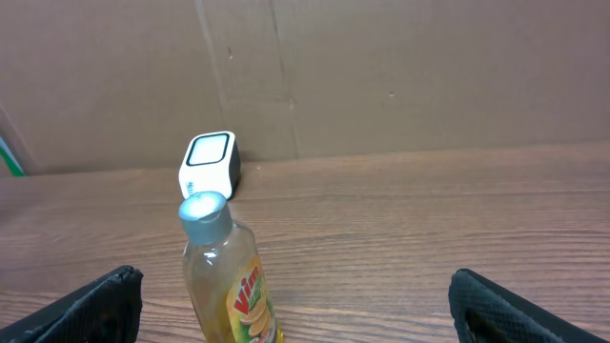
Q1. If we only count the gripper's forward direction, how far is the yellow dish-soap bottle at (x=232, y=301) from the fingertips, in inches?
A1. Approx. 3.4 inches.

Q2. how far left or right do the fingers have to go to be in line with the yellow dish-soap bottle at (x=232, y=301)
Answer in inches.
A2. Left 2.0 inches.

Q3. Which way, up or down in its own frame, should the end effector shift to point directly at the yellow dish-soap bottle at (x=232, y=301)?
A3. Down.

